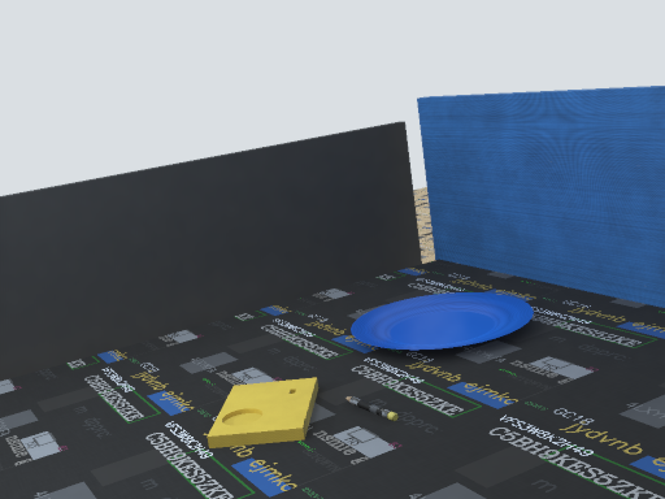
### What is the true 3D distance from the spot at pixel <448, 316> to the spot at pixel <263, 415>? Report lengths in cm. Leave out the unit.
38.9

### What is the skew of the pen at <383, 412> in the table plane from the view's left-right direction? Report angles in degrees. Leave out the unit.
55

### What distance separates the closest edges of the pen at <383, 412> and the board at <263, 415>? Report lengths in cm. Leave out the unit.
3.6

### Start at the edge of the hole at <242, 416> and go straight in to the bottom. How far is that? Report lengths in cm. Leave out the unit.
0.6

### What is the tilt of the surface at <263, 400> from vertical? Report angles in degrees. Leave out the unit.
90

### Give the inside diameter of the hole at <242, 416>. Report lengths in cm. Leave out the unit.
4.6

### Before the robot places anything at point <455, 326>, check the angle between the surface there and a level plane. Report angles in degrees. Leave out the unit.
0

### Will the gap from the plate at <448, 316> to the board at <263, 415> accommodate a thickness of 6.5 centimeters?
yep

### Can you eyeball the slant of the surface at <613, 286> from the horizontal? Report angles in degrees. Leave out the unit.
90

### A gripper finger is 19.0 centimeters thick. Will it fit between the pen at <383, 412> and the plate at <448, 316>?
nope

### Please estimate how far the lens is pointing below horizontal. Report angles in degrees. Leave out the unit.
12

